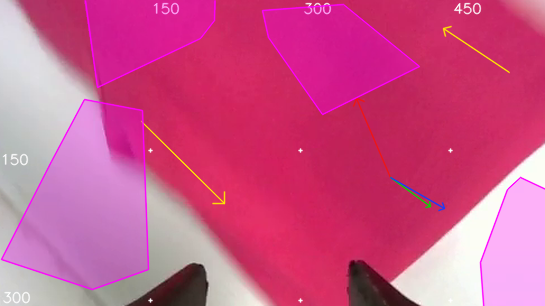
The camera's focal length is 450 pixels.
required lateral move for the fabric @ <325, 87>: right
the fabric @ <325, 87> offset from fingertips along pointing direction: 192 mm
